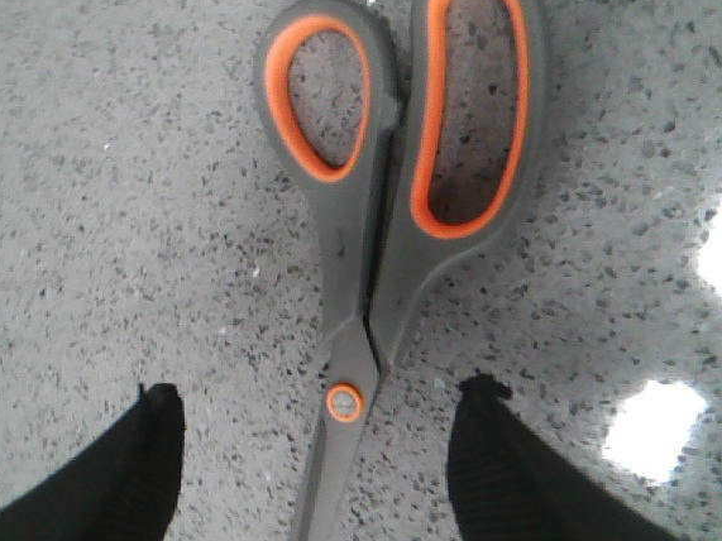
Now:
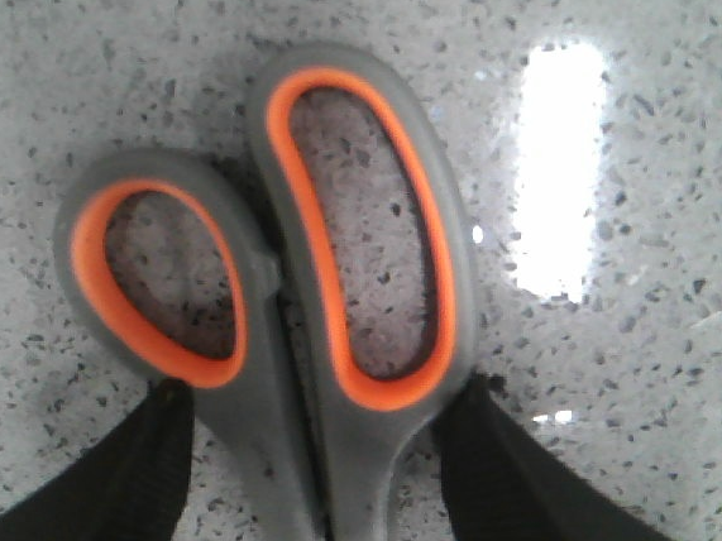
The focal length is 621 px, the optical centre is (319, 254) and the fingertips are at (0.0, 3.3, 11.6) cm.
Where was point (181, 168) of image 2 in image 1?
[355, 16]
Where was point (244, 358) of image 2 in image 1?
[351, 168]
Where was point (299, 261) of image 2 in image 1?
[414, 108]
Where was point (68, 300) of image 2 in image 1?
[246, 90]
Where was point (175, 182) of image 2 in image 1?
[348, 25]
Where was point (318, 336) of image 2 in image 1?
[407, 168]
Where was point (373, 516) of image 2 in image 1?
[400, 311]
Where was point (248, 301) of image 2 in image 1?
[369, 126]
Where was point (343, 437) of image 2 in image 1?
[399, 246]
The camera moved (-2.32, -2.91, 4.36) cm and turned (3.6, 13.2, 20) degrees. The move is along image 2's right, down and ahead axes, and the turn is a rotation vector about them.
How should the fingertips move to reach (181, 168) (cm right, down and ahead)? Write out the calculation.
In image 1: (355, 16)
Lens distortion: small
Corrected for the turn = (355, 16) rotated by (-3.6, -13.2, -20) degrees = (136, 80)
Parallax in y = 80 - 168 = -88 px
Pixels from centre = 80 - 254 = -174 px
Depth = (focal length * move down - pixels from centre * move ahead) / parallax = (621 * (-2.91) - (-174) * 4.36) / (-88) = (-1807.11 - (-758.64)) / (-88) = -1048.47 / (-88) = 11.9 cm
Right of the camera = (x - centre x) * depth / focal length = (181 - 319) * 11.9 / 621 = -2.6 cm
Down from the camera = (y - centre y) * depth / focal length = (168 - 254) * 11.9 / 621 = -1.6 cm
Offset = (right, down, depth) - fingertips = (-2.6, -1.6, 11.9) - (0.0, 3.3, 11.6) = (-2.6, -4.9, 0.3) cm
Is that point where the fingertips would close? no
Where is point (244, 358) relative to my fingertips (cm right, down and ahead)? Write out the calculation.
In image 1: (351, 168)
Lens distortion: small
Corrected for the turn = (351, 168) rotated by (-3.6, -13.2, -20) degrees = (185, 225)
Parallax in y = 225 - 358 = -133 px
Pixels from centre = 225 - 254 = -29 px
Depth = (focal length * move down - pixels from centre * move ahead) / parallax = (621 * (-2.91) - (-29) * 4.36) / (-133) = (-1807.11 - (-126.44)) / (-133) = -1680.67 / (-133) = 12.6 cm
Right of the camera = (x - centre x) * depth / focal length = (244 - 319) * 12.6 / 621 = -1.5 cm
Down from the camera = (y - centre y) * depth / focal length = (358 - 254) * 12.6 / 621 = 2.1 cm
Offset = (right, down, depth) - fingertips = (-1.5, 2.1, 12.6) - (0.0, 3.3, 11.6) = (-1.5, -1.2, 1.0) cm
Is that point where the fingertips would close? maybe
